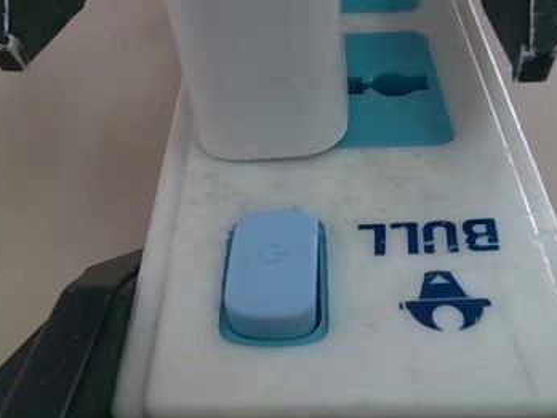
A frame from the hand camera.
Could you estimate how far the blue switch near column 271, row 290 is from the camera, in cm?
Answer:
7.3 centimetres
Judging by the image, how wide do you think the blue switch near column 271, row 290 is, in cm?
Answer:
1.1 centimetres
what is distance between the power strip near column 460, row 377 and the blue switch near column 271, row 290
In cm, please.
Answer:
2.3 centimetres
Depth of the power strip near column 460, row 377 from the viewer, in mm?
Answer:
69 millimetres
